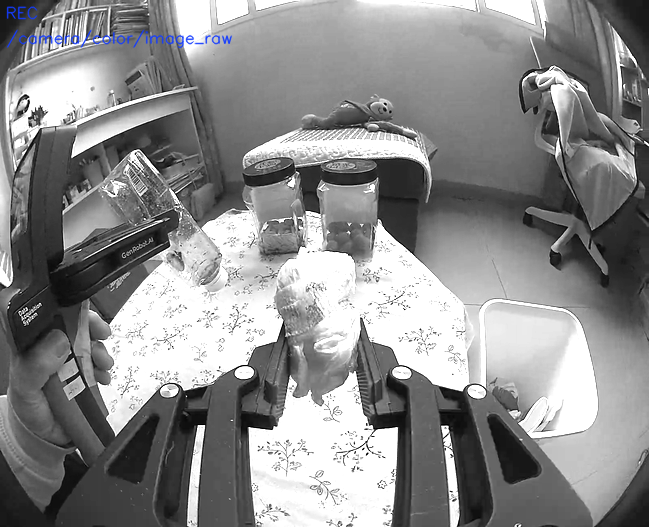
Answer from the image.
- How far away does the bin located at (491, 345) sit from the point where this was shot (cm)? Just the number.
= 36.4
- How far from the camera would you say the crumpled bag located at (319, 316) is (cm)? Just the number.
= 9.5
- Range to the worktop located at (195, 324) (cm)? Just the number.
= 35.0
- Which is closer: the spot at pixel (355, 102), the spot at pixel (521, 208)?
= spot at pixel (355, 102)
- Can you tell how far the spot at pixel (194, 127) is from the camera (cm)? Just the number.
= 109.6
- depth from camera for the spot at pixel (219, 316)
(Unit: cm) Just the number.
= 36.3
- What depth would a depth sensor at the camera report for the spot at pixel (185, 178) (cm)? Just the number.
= 110.6
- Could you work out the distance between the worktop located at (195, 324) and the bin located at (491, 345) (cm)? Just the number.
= 50.8
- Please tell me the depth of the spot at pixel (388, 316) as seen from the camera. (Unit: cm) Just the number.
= 33.5
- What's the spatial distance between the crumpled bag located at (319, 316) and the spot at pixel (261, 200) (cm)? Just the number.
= 34.9
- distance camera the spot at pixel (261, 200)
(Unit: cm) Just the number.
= 40.2
